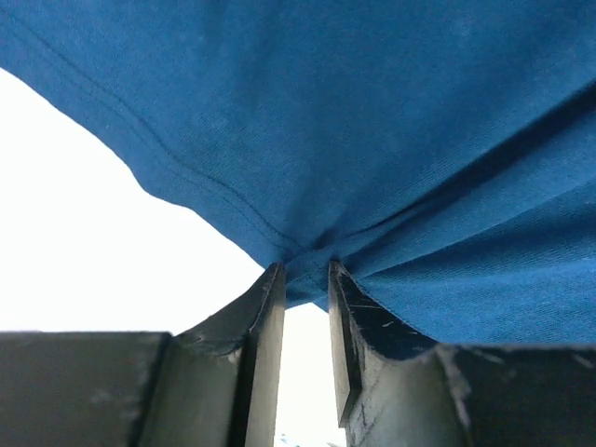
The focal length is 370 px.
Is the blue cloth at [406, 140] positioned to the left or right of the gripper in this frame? right
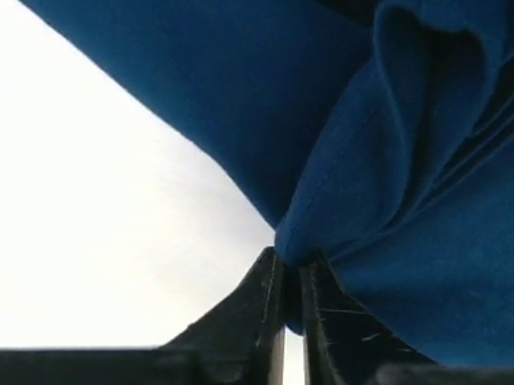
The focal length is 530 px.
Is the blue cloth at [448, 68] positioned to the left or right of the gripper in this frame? right
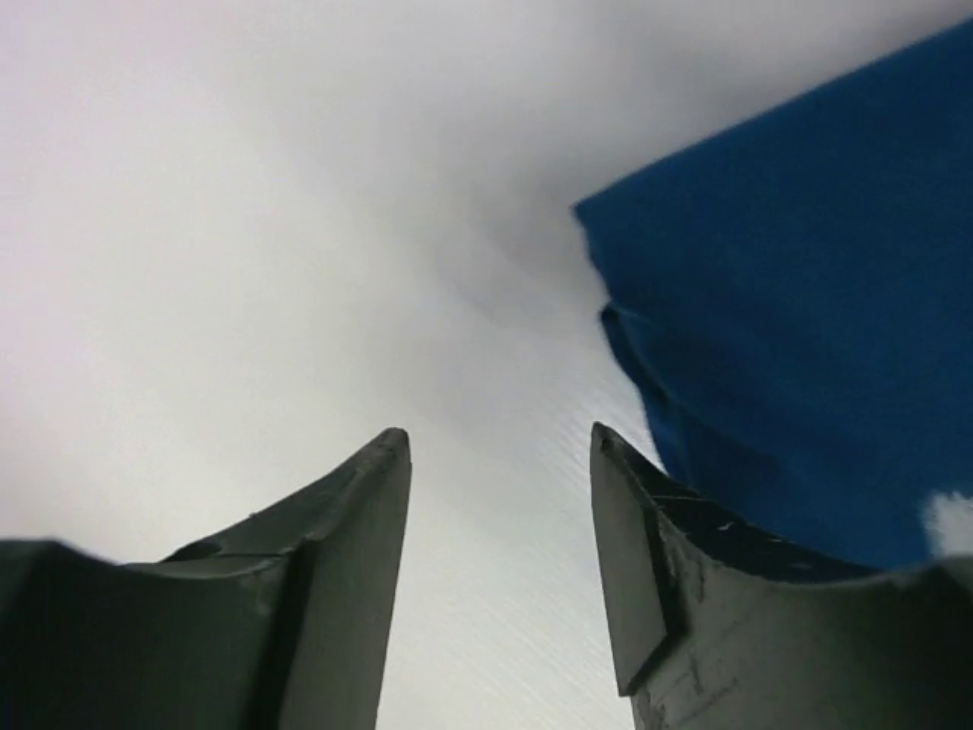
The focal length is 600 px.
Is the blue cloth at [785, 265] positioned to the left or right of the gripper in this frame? right
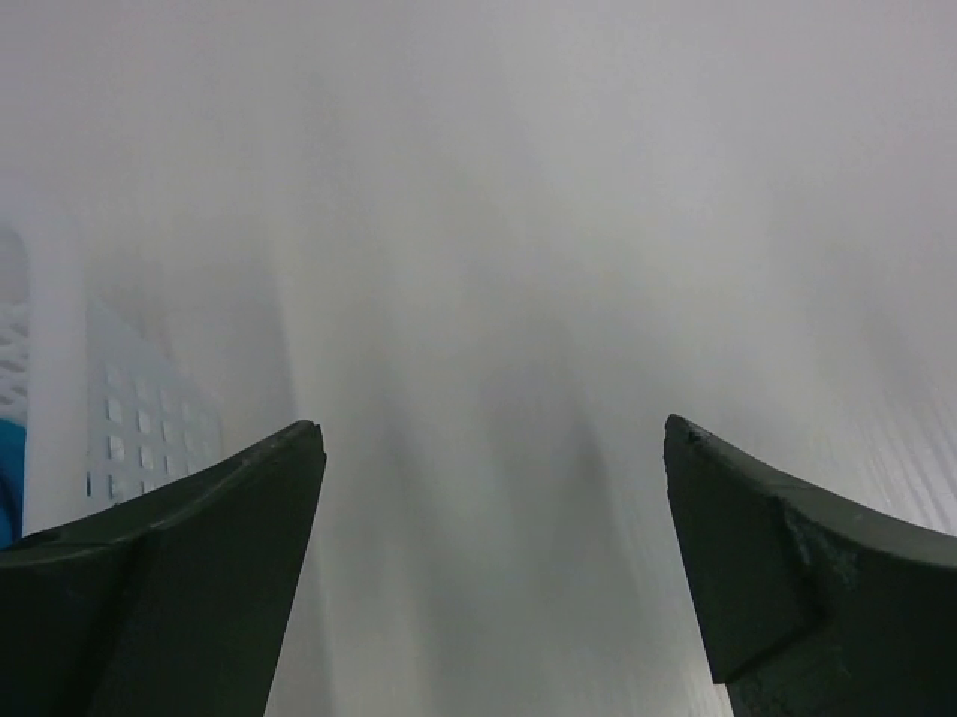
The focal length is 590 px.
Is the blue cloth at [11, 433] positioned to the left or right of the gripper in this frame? left
